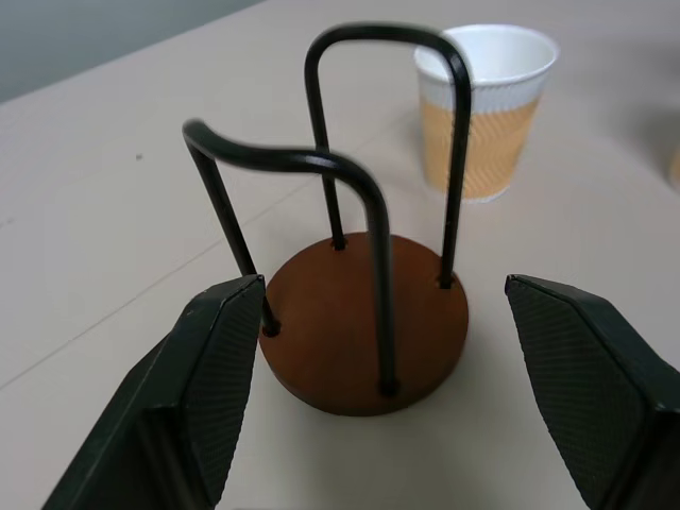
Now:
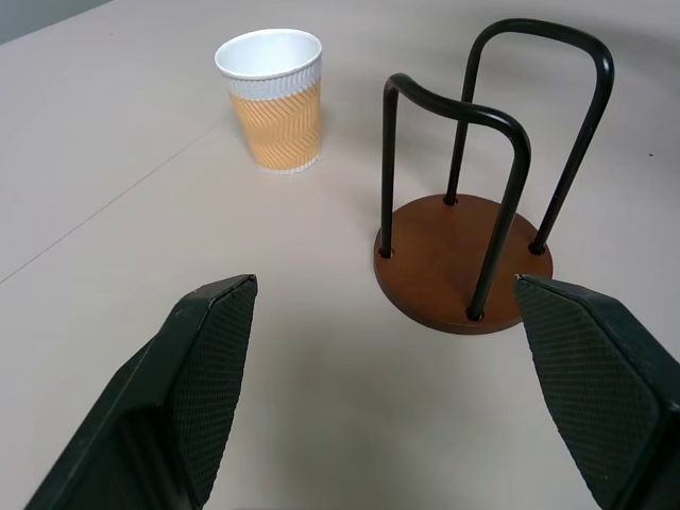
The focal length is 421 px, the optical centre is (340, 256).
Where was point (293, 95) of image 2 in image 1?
[506, 109]
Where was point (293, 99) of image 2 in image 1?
[503, 114]
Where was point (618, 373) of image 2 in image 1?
on the gripper
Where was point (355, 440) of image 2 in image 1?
out of view
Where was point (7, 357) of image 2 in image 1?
hidden
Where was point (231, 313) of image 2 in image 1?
on the gripper
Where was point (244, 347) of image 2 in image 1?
on the gripper
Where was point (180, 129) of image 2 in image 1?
[336, 132]
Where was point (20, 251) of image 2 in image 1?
[161, 249]
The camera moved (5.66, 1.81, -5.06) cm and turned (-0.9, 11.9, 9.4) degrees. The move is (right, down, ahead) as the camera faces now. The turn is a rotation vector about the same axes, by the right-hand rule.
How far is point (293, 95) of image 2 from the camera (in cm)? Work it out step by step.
Same point in image 1: (506, 109)
Lens distortion: small
With the camera's turn undone = (506, 109) rotated by (0.9, -11.9, -9.4) degrees = (387, 92)
Parallax in x = 387 - 293 = 94 px
Pixels from centre = 387 - 340 = 47 px
Depth = (focal length * move right - pixels from centre * move ahead) / parallax = (421 * 5.66 - 47 * (-5.06)) / 94 = (2382.86 - (-237.82)) / 94 = 2620.68 / 94 = 27.9 cm
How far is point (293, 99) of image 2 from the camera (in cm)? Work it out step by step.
Same point in image 1: (503, 114)
Lens distortion: small
With the camera's turn undone = (503, 114) rotated by (0.9, -11.9, -9.4) degrees = (385, 97)
Parallax in x = 385 - 293 = 92 px
Pixels from centre = 385 - 340 = 45 px
Depth = (focal length * move right - pixels from centre * move ahead) / parallax = (421 * 5.66 - 45 * (-5.06)) / 92 = (2382.86 - (-227.7)) / 92 = 2610.56 / 92 = 28.4 cm
